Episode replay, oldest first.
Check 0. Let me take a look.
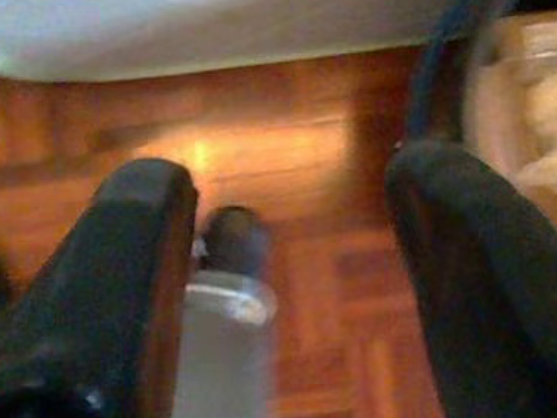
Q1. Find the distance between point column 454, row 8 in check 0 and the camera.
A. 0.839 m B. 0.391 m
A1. B.

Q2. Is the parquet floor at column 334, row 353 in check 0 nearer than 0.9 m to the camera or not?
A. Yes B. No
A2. A.

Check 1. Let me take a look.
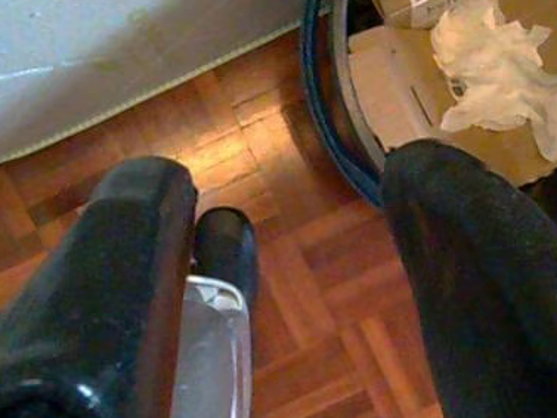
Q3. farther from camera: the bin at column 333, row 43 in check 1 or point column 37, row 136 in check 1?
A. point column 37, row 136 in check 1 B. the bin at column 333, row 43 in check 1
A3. A.

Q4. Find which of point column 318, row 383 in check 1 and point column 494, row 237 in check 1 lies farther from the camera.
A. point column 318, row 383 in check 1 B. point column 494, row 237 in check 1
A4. A.

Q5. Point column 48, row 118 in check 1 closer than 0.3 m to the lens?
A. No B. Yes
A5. A.

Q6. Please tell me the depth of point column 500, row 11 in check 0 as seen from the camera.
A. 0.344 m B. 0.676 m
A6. A.

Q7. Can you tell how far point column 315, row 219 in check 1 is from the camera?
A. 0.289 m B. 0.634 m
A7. B.

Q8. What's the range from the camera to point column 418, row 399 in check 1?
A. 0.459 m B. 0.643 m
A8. B.

